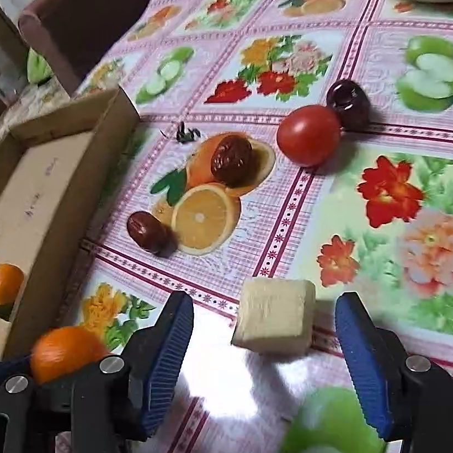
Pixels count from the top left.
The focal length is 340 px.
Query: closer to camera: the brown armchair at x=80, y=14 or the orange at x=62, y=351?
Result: orange
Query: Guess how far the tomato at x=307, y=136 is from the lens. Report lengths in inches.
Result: 6.6
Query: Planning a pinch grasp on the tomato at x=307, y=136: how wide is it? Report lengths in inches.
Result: 1.3
